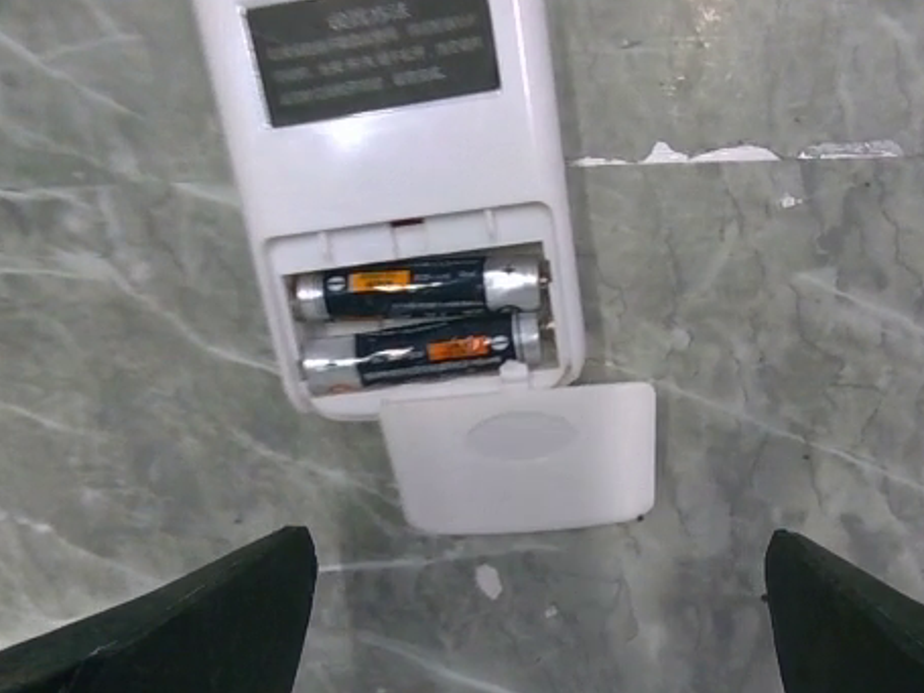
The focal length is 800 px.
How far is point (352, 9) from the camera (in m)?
0.12
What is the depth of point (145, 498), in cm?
16.6
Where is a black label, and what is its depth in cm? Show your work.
Pixel: (411, 41)
Edge pixels: (259, 69), (489, 28)
Apparent size = √((489 − 259)² + (69 − 28)²) = 234 px
True size ≈ 3.6 cm
Distance = focal length × true size / apparent size = 800 × 3.6 / 234 = 12.3 cm
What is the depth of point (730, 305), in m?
0.15
